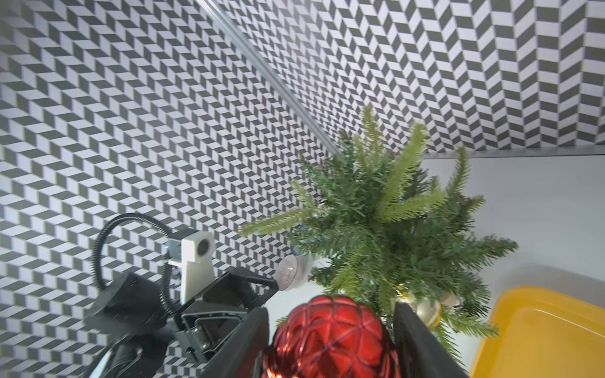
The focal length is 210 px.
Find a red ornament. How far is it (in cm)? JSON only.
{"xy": [332, 340], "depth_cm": 7.4}
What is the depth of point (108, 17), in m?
0.51
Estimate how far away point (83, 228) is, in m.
0.52
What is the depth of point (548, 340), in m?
0.30
